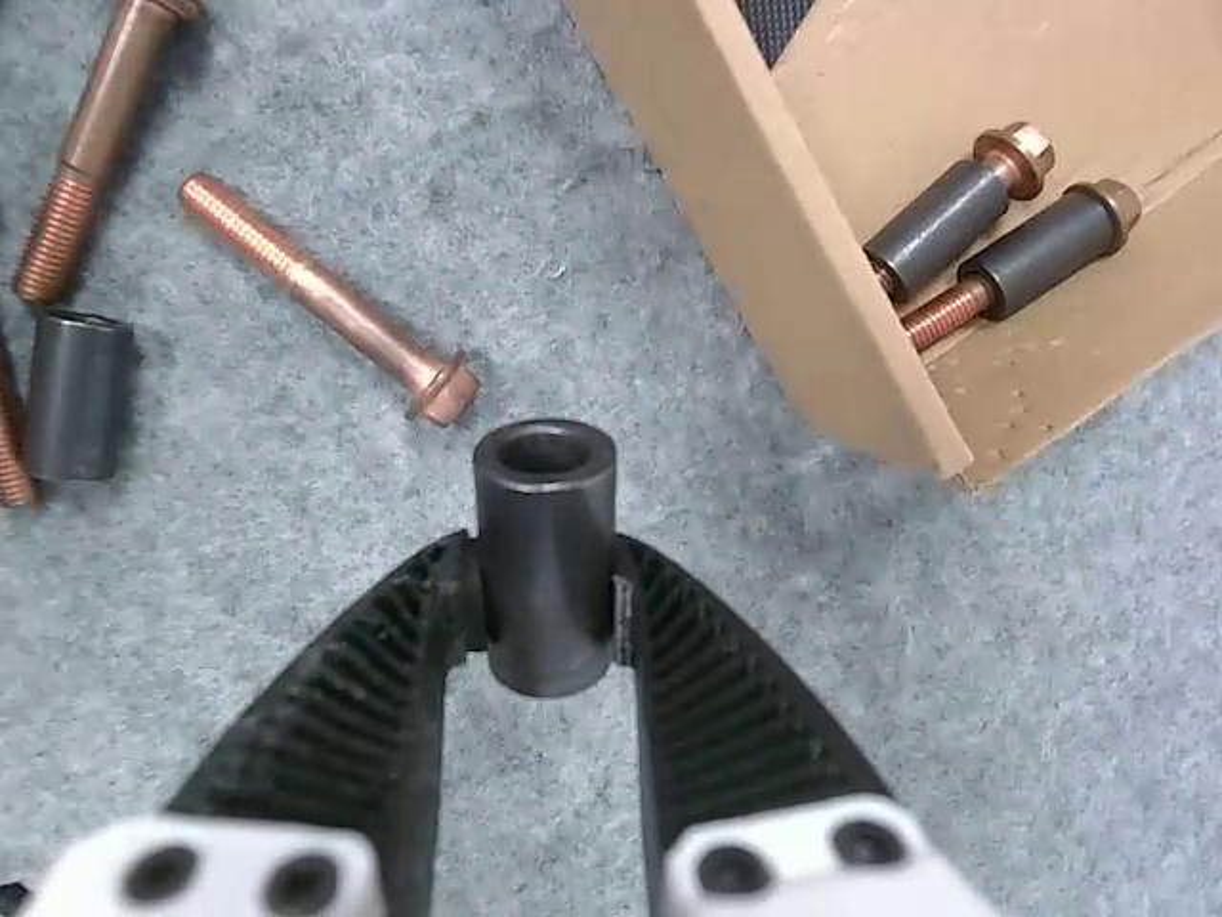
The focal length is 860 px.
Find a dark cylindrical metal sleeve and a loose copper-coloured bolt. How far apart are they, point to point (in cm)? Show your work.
Dark cylindrical metal sleeve: at (547, 501), depth ~ 11.5 cm
Loose copper-coloured bolt: at (331, 298), depth ~ 19.0 cm
Difference in the image plane ~ 6.5 cm
Depth difference = 19.0 - 11.5 = 7.5 cm
Total distance = sqrt(difference in the image plane**2 + depth difference**2) = sqrt(6.5**2 + 7.5**2) = 9.9 cm
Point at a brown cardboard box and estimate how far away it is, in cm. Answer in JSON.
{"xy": [764, 249], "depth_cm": 17.4}
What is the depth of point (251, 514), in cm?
20.4
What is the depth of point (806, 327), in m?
0.18
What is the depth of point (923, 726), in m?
0.26
